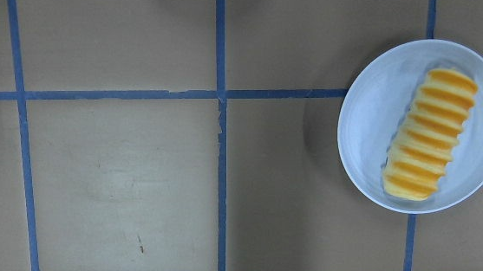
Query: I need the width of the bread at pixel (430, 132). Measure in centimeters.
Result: 6.0 centimetres
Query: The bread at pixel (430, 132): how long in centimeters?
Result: 15.0 centimetres
